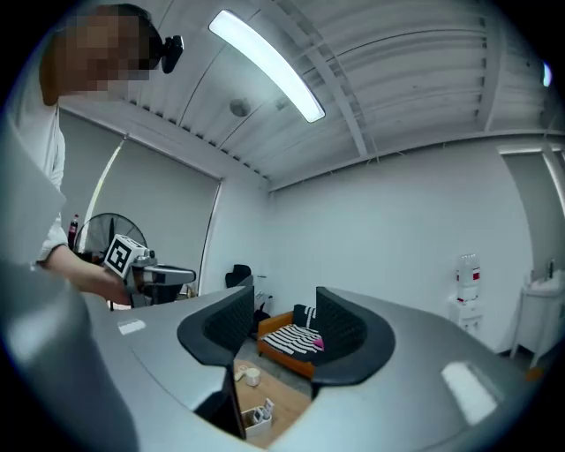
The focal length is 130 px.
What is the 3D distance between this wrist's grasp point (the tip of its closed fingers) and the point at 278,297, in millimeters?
2245

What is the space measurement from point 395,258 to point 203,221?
2640 millimetres

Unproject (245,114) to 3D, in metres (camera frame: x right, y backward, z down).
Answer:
(-0.355, -1.019, -1.029)

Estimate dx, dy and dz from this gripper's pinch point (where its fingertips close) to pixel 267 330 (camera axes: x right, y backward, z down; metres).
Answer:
(-0.190, -1.210, 1.193)

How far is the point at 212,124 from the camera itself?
1.468 metres

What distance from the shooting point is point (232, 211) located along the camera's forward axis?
2174mm

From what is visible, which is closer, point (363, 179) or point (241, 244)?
point (363, 179)

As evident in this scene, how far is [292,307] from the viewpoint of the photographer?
1.821 m

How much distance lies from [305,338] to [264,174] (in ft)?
9.022

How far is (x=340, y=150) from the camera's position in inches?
70.31

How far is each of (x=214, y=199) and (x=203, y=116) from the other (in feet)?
4.236

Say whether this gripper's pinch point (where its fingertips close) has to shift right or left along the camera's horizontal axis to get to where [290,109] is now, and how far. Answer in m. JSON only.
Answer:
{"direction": "right", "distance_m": 0.088}

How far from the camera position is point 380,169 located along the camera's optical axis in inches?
61.24

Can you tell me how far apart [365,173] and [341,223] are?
32.77 inches

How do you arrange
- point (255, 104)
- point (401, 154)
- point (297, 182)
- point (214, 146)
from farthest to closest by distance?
1. point (297, 182)
2. point (214, 146)
3. point (401, 154)
4. point (255, 104)

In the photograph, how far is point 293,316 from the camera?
1665 millimetres

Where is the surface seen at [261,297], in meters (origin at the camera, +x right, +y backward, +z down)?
(-0.312, -1.738, 1.030)

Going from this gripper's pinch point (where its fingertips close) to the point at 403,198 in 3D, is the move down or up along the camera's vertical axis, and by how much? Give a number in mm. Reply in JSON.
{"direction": "up", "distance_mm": 368}

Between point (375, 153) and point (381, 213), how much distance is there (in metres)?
0.806

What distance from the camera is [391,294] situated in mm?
1117

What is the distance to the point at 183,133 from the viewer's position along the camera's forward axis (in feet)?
4.886

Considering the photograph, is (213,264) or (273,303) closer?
(213,264)

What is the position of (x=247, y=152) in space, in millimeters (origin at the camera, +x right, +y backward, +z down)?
(-599, -2018, -1192)

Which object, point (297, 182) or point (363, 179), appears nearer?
point (363, 179)

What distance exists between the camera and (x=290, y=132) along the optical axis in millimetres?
1603

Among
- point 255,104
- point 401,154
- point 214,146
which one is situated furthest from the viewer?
point 214,146

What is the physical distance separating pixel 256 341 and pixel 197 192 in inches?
95.95
